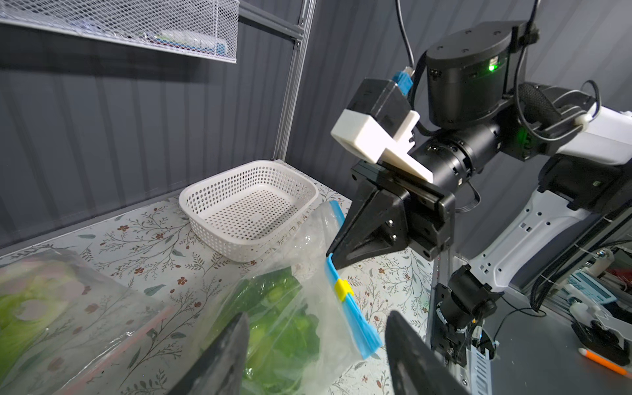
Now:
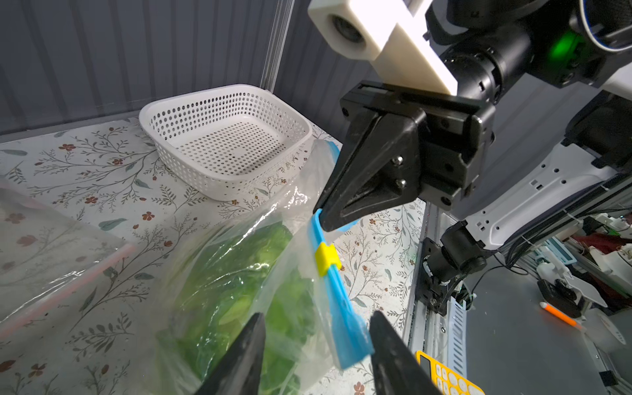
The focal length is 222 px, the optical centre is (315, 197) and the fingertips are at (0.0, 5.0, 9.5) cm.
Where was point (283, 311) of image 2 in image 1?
[292, 341]
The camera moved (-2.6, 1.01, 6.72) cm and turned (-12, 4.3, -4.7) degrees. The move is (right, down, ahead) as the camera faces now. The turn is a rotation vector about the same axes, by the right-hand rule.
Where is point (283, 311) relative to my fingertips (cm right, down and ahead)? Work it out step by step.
Match in image 1: (292, 341)
Lens distortion: small, but non-square pixels can throw off triangulation
Estimated depth ~ 10.6 cm
Right of the camera ~ -1.5 cm
Down from the camera ~ 5.1 cm
From the fingertips = (right, down, depth) - fingertips = (-1.5, 5.1, 10.6) - (0.0, 5.0, 9.5) = (-1.5, 0.1, 1.1) cm
Between the fingers? maybe
